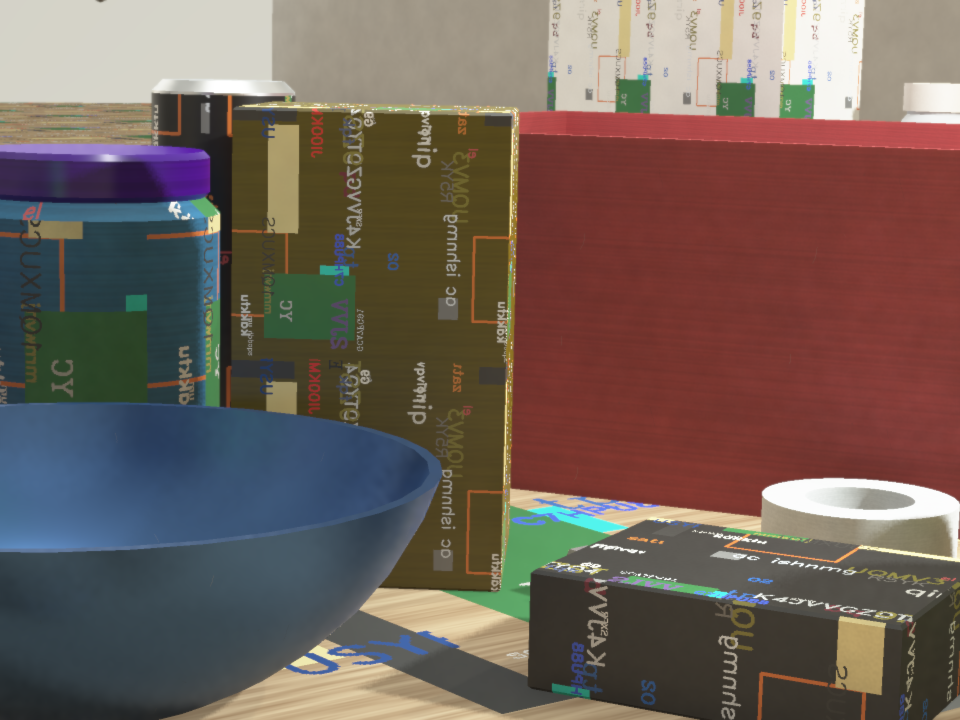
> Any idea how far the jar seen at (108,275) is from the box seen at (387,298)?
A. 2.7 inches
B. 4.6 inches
B
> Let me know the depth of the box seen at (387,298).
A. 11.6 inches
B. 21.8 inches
B
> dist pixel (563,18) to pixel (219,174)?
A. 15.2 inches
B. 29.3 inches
A
